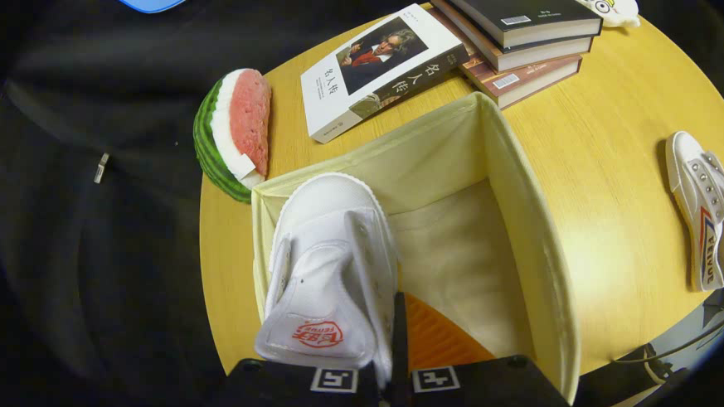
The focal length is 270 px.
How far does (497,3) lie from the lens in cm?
21.4

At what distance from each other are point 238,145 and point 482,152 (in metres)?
0.37

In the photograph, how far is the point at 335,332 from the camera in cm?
9.6

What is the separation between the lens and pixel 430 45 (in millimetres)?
292

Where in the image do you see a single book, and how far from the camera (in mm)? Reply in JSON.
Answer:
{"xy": [378, 71], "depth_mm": 334}

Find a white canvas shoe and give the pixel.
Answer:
(332,262)

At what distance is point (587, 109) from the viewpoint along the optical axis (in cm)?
25.0

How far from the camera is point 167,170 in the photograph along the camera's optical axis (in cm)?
78.7

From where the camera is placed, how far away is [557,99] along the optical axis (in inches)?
10.77

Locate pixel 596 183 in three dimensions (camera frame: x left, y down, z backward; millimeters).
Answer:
(-279, -23, -236)

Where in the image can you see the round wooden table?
(619, 96)

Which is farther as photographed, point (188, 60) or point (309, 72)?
point (188, 60)

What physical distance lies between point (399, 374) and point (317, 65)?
0.51 m

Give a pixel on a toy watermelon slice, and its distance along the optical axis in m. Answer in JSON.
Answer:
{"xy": [233, 133], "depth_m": 0.408}

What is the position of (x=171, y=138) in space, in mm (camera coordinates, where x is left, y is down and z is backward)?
(651, -238, -729)

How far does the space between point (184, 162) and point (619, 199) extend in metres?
1.15

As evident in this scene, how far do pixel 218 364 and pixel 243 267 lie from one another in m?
0.39

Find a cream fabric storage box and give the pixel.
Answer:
(515, 162)

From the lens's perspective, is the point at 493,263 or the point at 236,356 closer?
the point at 493,263

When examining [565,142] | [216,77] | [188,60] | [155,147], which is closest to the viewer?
[565,142]

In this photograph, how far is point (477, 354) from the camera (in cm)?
7.7

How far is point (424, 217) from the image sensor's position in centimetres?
32.2
